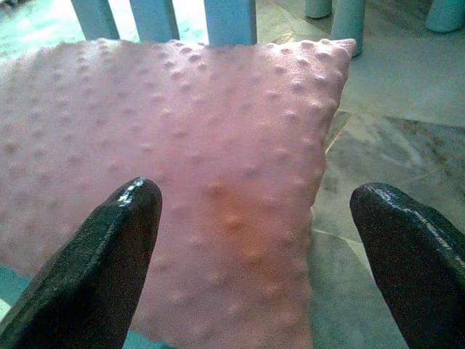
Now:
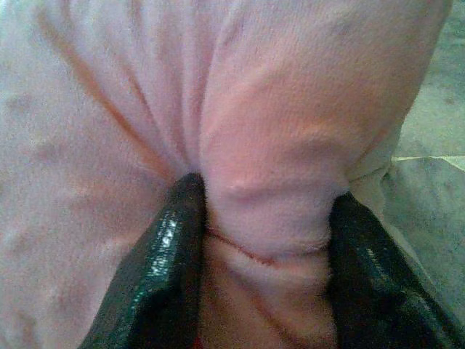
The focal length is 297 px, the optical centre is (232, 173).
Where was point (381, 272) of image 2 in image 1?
on the gripper
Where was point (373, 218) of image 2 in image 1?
on the gripper
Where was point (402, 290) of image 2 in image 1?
on the gripper
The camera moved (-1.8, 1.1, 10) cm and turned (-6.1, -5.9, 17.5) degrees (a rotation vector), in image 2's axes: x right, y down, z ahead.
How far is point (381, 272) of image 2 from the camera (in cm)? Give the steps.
In image 1: it moves with the camera, so can't triangulate
Depth by eye ≈ 6.2 cm
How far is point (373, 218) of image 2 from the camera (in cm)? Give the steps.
In image 1: it moves with the camera, so can't triangulate
Depth by eye ≈ 7.1 cm
